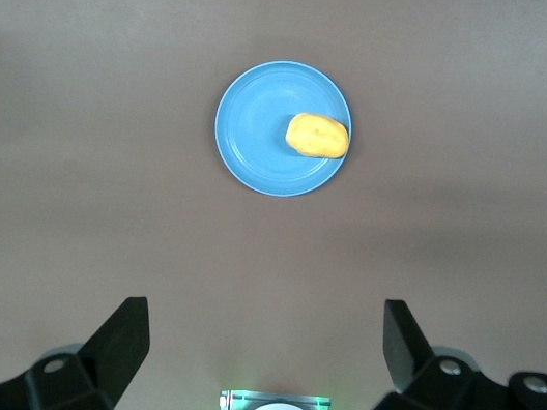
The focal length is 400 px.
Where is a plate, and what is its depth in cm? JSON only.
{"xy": [258, 136], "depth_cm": 60.6}
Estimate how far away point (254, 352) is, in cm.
68.0
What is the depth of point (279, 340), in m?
0.675
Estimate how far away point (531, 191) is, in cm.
62.8
